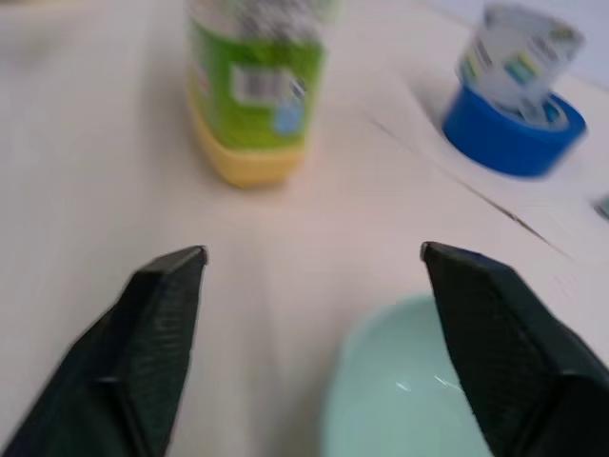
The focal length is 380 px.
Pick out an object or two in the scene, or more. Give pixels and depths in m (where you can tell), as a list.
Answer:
- bowl (401, 390)
- bottle (253, 95): 0.190 m

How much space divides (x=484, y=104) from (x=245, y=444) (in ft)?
1.013

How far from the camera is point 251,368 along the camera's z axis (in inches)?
6.73

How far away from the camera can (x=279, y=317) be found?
19.1 cm

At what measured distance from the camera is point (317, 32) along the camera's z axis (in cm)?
17.5

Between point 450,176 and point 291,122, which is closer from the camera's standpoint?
point 291,122

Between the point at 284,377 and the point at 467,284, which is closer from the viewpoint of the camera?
the point at 467,284

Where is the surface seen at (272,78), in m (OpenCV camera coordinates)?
(-0.013, -0.073, 0.186)

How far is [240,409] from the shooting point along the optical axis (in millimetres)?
157

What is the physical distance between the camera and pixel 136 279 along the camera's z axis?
2.86 inches

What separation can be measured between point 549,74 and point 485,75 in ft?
0.154

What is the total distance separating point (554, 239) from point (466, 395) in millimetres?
255

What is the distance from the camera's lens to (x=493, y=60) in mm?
309

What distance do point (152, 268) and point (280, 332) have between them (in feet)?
0.391

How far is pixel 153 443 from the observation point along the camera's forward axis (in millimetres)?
65

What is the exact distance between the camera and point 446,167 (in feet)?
1.033

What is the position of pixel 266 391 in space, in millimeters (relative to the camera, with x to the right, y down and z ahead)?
(-14, 73, 164)

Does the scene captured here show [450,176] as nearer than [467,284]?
No
